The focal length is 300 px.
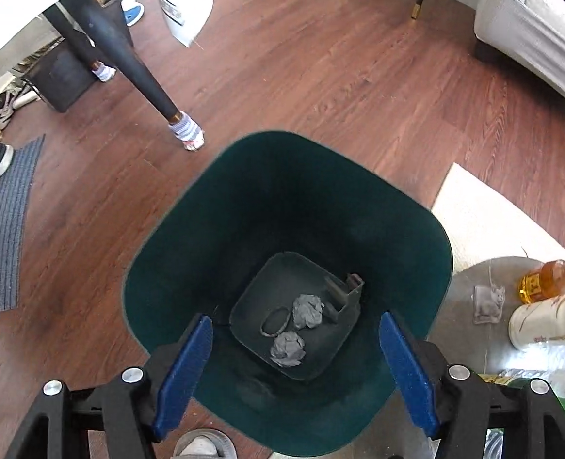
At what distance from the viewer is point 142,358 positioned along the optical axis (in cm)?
45.1

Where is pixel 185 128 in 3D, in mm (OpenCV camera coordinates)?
(-197, -203, 555)

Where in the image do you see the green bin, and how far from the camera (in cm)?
(248, 180), 30.1 cm

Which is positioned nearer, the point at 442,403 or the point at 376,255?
the point at 442,403

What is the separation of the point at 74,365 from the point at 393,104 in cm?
90.7

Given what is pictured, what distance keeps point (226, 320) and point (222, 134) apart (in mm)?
391

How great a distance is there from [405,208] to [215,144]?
18.96 inches

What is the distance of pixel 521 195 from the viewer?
1.698 feet

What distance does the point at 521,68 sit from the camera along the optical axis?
0.705 meters

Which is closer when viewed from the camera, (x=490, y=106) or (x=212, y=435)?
(x=212, y=435)

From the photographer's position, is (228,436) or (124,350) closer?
(228,436)

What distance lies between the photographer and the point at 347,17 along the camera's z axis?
0.801 metres

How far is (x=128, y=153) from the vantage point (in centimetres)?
62.6

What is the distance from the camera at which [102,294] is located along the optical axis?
0.500 metres

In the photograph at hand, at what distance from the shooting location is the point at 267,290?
0.483 meters

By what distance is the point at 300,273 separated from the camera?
489 millimetres

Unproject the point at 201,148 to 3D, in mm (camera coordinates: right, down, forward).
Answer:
(-176, -176, 610)

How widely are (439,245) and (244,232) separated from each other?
0.776ft
